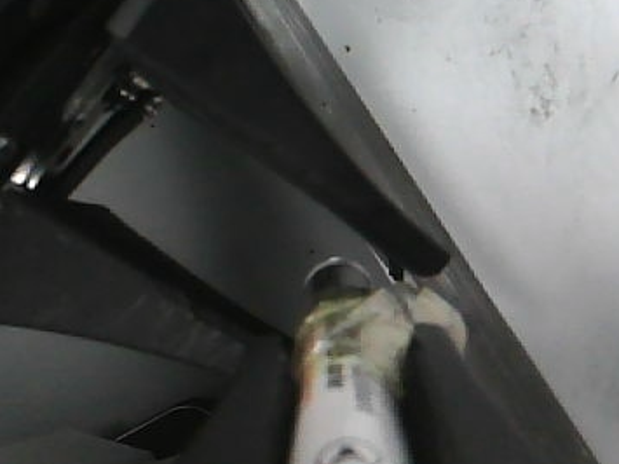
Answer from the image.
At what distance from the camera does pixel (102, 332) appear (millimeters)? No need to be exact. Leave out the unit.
147

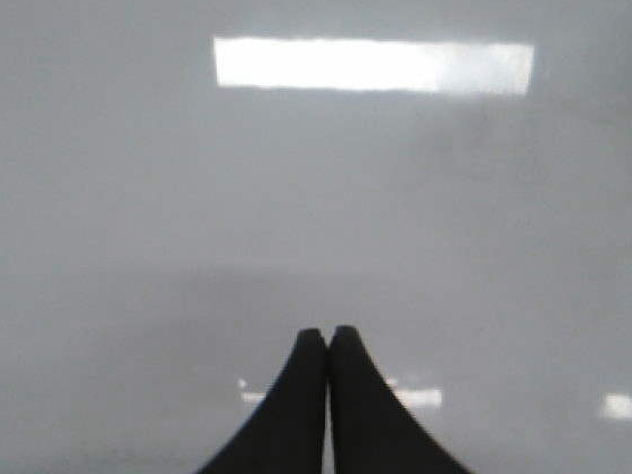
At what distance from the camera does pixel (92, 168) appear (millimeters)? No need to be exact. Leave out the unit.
208

